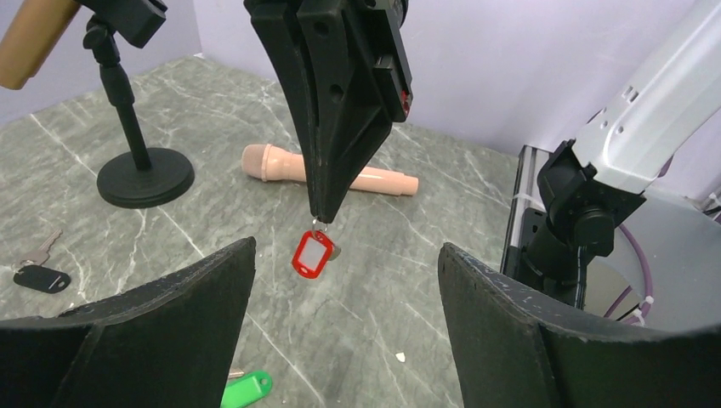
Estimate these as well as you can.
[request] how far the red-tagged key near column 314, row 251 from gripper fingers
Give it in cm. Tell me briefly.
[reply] Looks like 9.4 cm.
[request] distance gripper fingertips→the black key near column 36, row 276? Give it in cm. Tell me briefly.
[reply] Estimated at 36.4 cm.
